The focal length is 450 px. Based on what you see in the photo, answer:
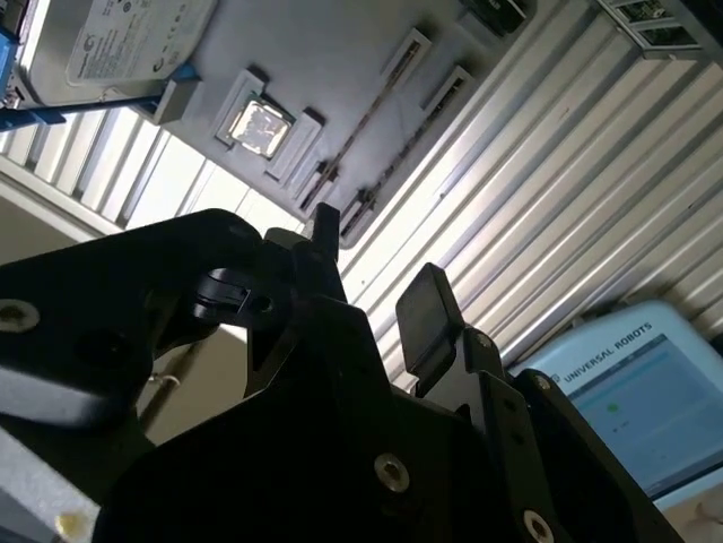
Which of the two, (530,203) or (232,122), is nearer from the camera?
(232,122)

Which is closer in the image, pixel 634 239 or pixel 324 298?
pixel 324 298

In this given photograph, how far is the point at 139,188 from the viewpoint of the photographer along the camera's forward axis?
1.179 feet

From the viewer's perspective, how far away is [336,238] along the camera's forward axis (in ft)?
0.427

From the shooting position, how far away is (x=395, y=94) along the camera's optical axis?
30.8cm

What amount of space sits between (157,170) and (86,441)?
331mm

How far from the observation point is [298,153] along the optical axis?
32.2 cm

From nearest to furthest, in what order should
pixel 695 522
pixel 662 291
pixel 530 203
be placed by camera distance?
pixel 530 203
pixel 662 291
pixel 695 522

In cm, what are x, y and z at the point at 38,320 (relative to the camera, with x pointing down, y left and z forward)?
(0.7, 4.7, 6.4)

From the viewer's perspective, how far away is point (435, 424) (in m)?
0.084

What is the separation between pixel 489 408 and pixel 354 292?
0.303m

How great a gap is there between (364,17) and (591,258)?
25.1 centimetres

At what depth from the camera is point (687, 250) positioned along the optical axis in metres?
0.353

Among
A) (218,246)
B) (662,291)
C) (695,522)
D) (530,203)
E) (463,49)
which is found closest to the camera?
(218,246)

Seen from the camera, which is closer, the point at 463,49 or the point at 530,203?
the point at 463,49

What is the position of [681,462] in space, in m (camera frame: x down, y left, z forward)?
(0.179, -0.300, 0.413)

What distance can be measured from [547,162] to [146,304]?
31.8 centimetres

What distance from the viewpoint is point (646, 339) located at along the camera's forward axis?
354 mm

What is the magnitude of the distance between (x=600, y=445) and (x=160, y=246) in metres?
0.101

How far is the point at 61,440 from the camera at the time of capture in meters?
0.060

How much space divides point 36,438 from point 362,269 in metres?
0.324

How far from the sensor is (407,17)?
287 mm

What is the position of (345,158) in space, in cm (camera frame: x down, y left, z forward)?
(-8.2, 1.1, 32.9)
